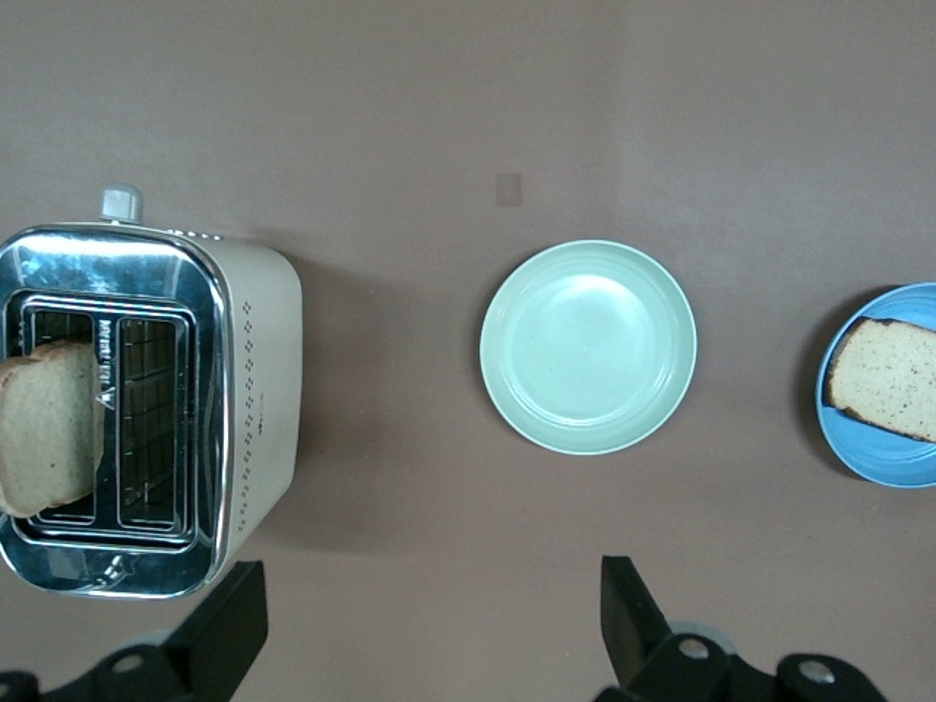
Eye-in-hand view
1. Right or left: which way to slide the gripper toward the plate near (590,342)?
Right.
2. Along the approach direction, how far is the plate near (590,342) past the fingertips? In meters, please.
0.375 meters.
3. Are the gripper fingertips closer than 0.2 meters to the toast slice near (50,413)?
No.
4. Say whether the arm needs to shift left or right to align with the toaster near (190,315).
Left.
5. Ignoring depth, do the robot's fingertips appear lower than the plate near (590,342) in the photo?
Yes.
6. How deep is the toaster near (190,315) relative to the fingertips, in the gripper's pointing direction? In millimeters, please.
195 millimeters.
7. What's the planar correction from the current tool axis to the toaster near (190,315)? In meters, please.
Left: 0.166 meters, up: 0.072 meters.
